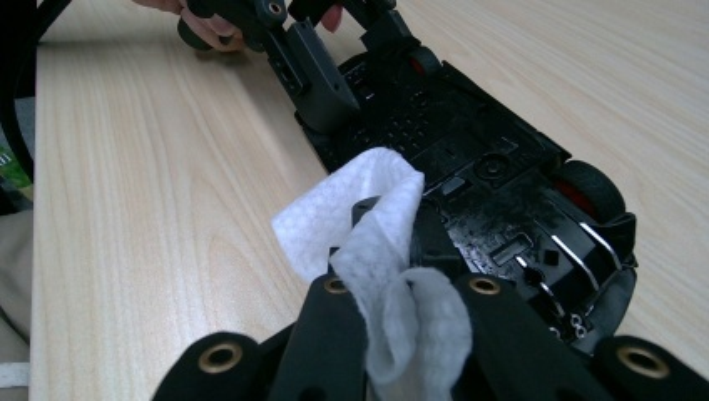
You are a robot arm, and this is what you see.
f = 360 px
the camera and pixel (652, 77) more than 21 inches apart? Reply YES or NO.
NO

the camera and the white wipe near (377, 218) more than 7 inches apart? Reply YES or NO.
NO

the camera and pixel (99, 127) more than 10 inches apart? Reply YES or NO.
NO

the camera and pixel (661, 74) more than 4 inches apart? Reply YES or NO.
YES

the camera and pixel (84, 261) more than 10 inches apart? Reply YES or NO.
NO

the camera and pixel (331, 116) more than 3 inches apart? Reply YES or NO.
YES

